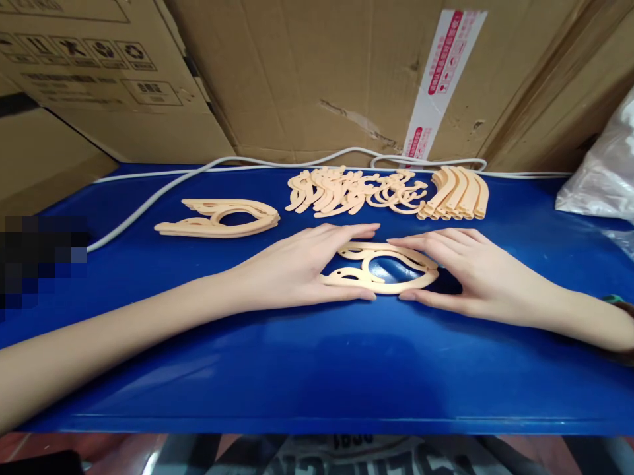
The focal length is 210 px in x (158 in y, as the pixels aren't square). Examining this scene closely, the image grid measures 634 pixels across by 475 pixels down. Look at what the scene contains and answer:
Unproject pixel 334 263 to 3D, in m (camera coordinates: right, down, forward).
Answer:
(0.020, 0.037, 0.229)

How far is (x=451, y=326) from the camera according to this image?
0.565ft

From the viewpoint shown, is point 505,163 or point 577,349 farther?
point 505,163

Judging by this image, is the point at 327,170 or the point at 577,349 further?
the point at 327,170

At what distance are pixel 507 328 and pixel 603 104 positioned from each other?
1.266 feet

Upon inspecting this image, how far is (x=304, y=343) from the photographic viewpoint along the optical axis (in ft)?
0.604

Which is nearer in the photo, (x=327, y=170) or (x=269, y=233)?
(x=269, y=233)

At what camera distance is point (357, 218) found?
28.0 centimetres

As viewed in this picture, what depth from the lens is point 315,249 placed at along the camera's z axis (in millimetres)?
184

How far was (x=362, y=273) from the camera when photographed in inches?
8.51

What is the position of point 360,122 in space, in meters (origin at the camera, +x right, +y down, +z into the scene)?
(0.065, -0.225, 0.303)

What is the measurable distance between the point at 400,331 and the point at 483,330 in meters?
0.073

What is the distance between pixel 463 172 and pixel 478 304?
26.5 centimetres

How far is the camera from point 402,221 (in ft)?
0.904

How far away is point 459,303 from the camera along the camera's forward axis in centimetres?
15.7

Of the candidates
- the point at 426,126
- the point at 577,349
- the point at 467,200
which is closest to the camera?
the point at 577,349

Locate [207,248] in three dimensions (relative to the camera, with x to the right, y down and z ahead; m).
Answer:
(-0.122, 0.016, 0.276)

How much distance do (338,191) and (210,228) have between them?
6.75 inches

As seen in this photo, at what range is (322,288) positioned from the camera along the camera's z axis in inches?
7.37

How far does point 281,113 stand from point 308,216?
0.202 m

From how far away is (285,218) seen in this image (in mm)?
293

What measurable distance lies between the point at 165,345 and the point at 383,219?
266 mm

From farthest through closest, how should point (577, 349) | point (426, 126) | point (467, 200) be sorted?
point (426, 126), point (467, 200), point (577, 349)
